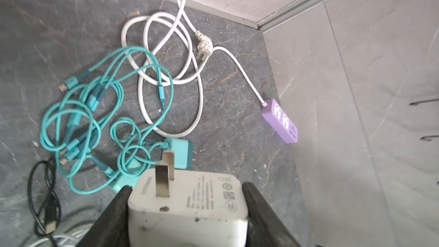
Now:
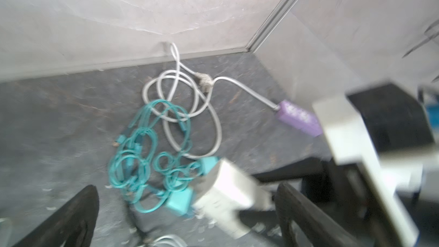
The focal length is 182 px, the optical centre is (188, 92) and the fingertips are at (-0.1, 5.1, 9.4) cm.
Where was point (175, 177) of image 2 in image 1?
[133, 155]
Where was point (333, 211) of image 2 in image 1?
out of view
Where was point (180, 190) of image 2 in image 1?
[135, 174]
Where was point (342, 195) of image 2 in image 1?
out of view
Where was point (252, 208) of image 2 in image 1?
out of view
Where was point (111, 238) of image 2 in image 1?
[18, 214]
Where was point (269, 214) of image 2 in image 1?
out of view
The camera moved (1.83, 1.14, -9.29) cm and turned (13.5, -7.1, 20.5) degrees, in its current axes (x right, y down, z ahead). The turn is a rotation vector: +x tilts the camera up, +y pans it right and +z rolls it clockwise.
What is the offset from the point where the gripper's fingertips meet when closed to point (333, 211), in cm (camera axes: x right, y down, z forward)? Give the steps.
In image 1: out of view, so can't triangulate
Estimated depth ≈ 13.1 cm
Right of the camera ≈ 10.5 cm
Down from the camera ≈ 8.0 cm
From the fingertips = (right, down, depth) - fingertips = (10.5, 8.0, 13.1) - (-0.1, 5.1, 9.4) = (10.6, 2.9, 3.7) cm
Between the fingers? no
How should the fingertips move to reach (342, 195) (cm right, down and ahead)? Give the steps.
In image 1: out of view, so can't triangulate
Estimated depth ≈ 13.7 cm
Right of the camera ≈ 11.7 cm
Down from the camera ≈ 7.3 cm
From the fingertips = (right, down, depth) - fingertips = (11.7, 7.3, 13.7) - (-0.1, 5.1, 9.4) = (11.8, 2.2, 4.3) cm
Between the fingers? no
